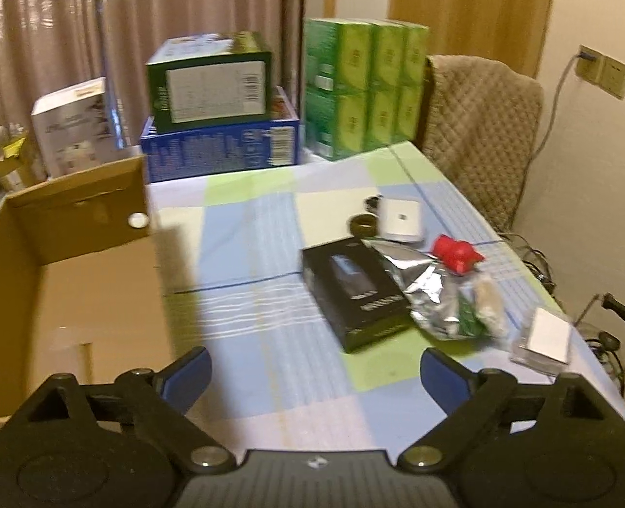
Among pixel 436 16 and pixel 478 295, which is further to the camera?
pixel 436 16

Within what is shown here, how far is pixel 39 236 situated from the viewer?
0.407 metres

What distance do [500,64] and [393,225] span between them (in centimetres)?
64.3

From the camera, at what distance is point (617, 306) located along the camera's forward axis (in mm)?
448

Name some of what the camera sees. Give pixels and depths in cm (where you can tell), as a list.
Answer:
- table (249,248): 48.6 cm
- white case (402,219): 49.0 cm
- black carton (351,292): 37.7 cm
- green box (210,82): 51.5 cm
- dark ring (364,224)
- red toy (456,253): 44.2 cm

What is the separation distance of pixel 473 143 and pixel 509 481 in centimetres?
96.5

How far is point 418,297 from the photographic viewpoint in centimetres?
40.2

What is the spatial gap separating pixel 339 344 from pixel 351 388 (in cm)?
5.4

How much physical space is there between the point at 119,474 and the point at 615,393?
1.644 ft

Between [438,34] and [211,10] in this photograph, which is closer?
[438,34]

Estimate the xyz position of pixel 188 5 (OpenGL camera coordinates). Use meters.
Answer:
(-0.518, 1.039, -1.190)

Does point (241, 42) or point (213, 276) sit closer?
point (213, 276)

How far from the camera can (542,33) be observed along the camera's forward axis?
0.737 m

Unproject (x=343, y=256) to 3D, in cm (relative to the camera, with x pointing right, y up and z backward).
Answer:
(3.6, -0.3, -41.8)

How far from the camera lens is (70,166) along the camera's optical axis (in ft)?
1.742

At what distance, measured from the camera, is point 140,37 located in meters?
1.211

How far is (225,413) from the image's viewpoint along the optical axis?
0.312 meters

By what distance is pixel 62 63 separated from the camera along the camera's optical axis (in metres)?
1.138
